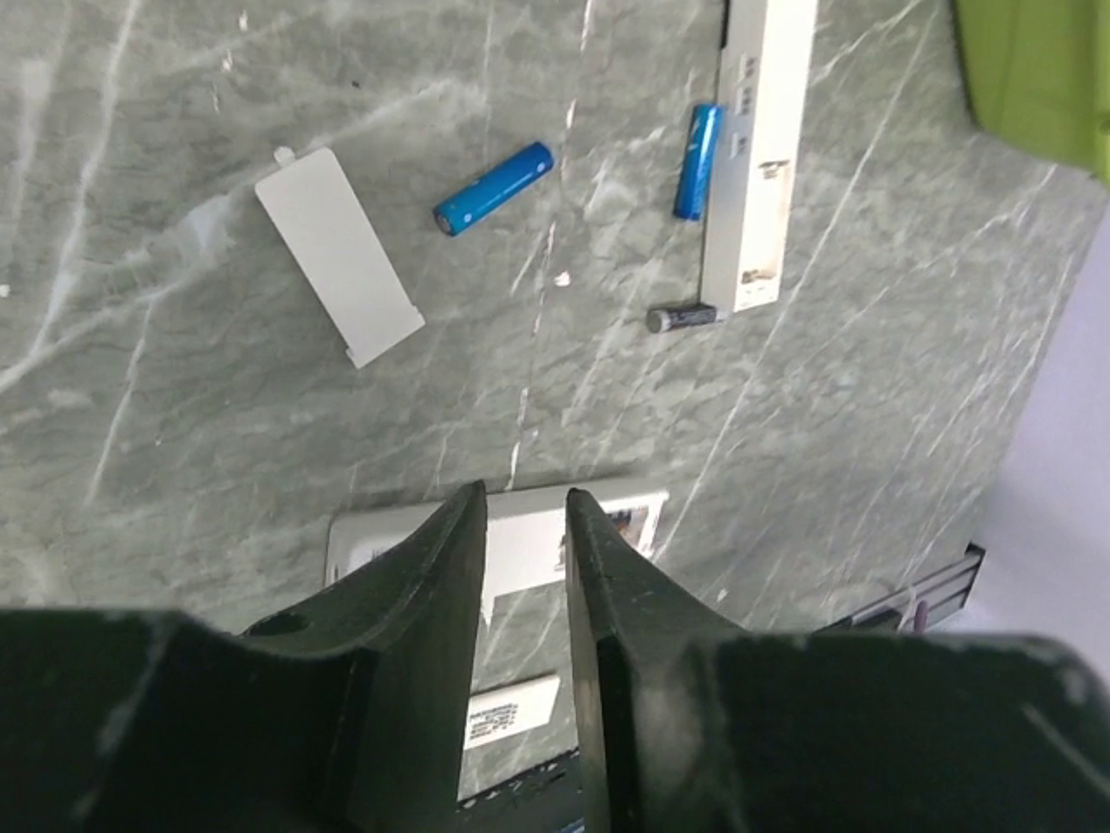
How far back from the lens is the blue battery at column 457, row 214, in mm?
Approx. 207 millimeters

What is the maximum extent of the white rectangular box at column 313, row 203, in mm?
Approx. 59 millimeters

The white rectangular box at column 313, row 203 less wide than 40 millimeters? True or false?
True

